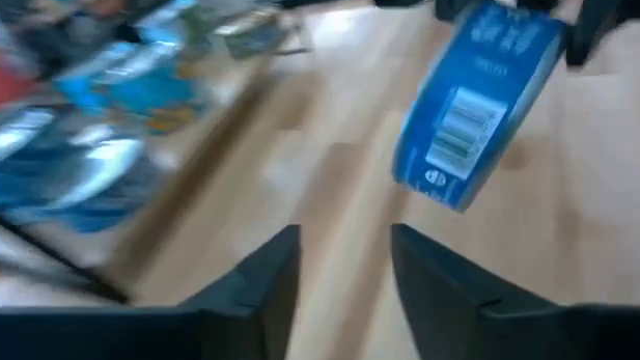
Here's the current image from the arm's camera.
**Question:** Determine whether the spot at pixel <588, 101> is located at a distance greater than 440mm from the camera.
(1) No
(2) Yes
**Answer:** 1

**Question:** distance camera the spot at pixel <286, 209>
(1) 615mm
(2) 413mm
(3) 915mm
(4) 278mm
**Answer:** 4

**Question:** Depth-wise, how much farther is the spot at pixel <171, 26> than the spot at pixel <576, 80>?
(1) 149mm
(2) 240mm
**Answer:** 1

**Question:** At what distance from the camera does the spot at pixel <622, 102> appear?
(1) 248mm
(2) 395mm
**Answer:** 1

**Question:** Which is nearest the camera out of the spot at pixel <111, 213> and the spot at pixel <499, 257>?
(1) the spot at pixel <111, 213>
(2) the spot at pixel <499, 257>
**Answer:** 2

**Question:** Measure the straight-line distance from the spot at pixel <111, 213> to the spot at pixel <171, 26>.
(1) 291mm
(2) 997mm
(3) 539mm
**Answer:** 1

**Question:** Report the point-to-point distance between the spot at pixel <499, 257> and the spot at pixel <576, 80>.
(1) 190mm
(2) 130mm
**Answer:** 1

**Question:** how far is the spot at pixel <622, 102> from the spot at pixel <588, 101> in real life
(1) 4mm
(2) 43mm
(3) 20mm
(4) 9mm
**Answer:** 3

